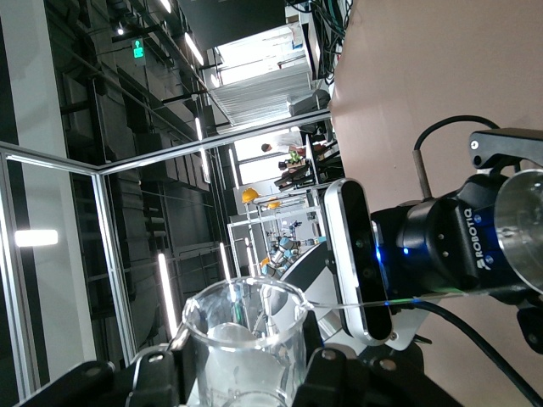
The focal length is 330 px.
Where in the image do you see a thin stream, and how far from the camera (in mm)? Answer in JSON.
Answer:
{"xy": [407, 301], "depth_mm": 258}

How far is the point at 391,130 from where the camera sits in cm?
67.9

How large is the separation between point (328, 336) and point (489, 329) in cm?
27.0

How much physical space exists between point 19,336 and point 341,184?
3.839 feet

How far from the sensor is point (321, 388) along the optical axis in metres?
0.090

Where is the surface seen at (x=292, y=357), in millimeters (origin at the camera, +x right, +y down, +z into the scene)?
(7, 60, 128)

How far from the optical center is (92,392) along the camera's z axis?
9.8 cm

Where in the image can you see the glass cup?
[246, 335]

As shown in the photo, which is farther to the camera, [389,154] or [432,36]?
[389,154]

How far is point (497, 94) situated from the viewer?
328 mm

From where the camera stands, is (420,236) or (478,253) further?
(420,236)

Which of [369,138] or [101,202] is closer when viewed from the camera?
[369,138]

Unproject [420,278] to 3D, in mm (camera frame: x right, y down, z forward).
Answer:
(117, 58, 259)

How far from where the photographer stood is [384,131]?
0.728m

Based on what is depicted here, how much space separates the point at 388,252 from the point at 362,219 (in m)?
0.039

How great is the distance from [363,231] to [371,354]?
4.98 inches

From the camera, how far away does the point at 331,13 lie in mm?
923

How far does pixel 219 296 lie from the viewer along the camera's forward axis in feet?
0.511

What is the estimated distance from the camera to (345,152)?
1.302 m
